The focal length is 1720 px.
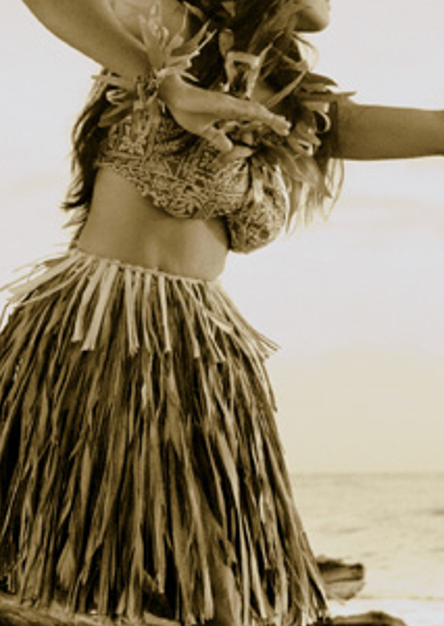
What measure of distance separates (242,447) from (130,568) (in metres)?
0.30

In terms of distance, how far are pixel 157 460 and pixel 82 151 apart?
0.61 metres

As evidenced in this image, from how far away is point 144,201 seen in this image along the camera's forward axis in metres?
3.06

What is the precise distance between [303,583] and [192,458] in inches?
12.5

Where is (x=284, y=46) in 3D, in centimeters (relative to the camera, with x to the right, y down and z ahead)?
(11, -48, 309)

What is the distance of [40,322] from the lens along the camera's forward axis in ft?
10.2

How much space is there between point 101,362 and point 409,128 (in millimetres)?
739

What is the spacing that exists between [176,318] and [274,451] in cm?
31

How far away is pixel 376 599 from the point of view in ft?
46.1

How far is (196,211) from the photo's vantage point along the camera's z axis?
3.07 metres

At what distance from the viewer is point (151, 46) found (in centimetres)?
282

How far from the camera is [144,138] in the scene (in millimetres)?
3002

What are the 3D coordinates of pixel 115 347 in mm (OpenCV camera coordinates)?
(-186, 60, 3008)

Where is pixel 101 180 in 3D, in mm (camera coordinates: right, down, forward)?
(-219, -239, 3106)

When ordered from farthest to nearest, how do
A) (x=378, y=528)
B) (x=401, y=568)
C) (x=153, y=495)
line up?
(x=378, y=528) → (x=401, y=568) → (x=153, y=495)

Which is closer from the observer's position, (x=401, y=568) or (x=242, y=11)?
(x=242, y=11)

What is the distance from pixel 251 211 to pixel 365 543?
18.9 meters

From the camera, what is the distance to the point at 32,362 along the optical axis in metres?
3.10

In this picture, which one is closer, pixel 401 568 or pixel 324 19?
pixel 324 19

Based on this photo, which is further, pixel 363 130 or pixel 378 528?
pixel 378 528

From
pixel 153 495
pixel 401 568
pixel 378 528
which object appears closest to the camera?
pixel 153 495

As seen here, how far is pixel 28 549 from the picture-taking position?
299 centimetres

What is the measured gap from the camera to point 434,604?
532 inches
